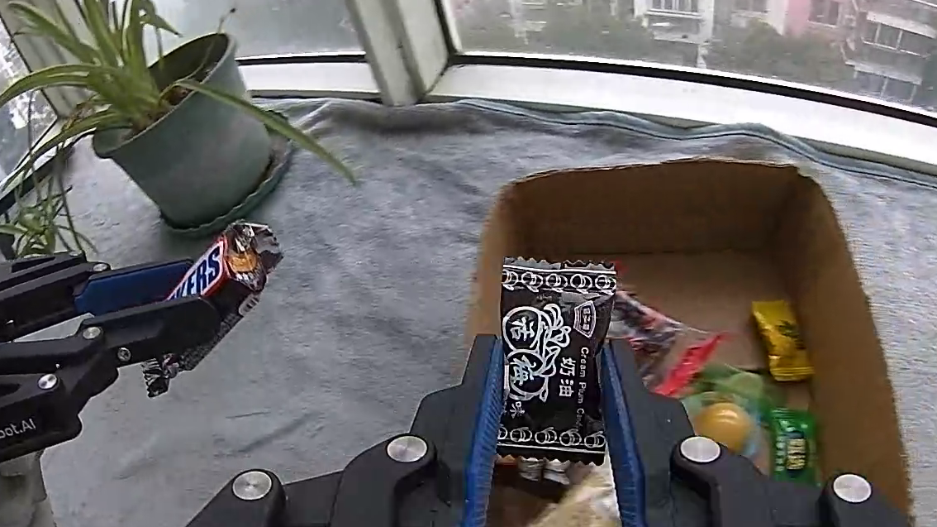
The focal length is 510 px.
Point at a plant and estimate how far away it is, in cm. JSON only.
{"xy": [131, 90], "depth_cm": 28.6}
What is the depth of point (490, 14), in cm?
38.2
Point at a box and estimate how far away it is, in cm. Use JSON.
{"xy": [701, 236], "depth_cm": 28.1}
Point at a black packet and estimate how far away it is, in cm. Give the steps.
Location: (554, 307)
Edges: (547, 459), (560, 264)
Span in pixels = sqrt((560 - 547)**2 + (459 - 264)**2) = 195 px
True span ~ 4.9 cm
Depth = focal length * true span / span in pixels = 510 * 4.9 / 195 = 12.8 cm
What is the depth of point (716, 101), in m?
0.352
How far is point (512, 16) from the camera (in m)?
0.380
